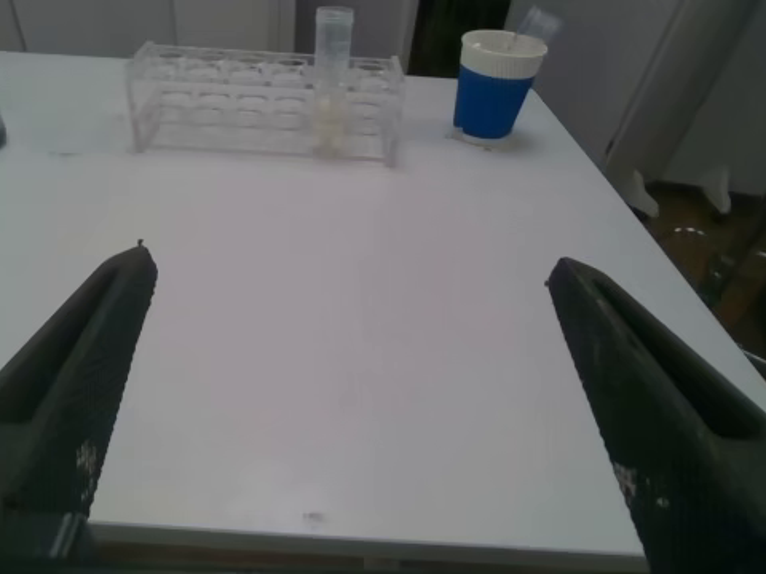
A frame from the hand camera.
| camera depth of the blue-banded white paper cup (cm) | 45 |
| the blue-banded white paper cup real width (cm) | 6 |
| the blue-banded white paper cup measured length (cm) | 10 |
